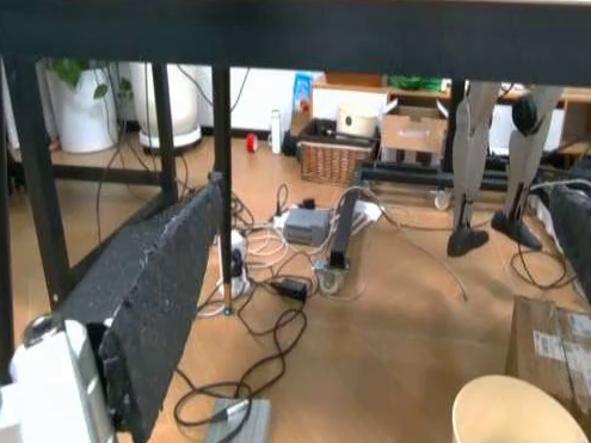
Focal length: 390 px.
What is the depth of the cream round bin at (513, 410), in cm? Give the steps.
Physical span: about 20.0 cm
Edges: (452, 411), (565, 410)
Apparent span = sqrt((565 - 452)^2 + (411 - 410)^2) = 113 px
Distance = focal length * physical span / apparent span = 390 * 20.0 / 113 = 69.0 cm
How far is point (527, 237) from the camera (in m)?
1.299
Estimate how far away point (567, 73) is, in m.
0.254
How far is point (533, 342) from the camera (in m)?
0.892
